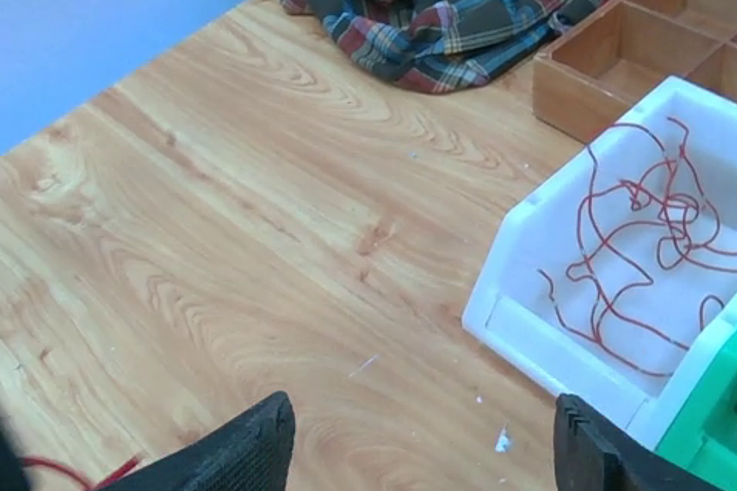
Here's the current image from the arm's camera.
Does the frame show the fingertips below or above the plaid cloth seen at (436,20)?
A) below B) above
A
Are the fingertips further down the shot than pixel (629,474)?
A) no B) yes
A
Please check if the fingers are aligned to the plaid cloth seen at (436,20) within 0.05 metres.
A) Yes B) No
B
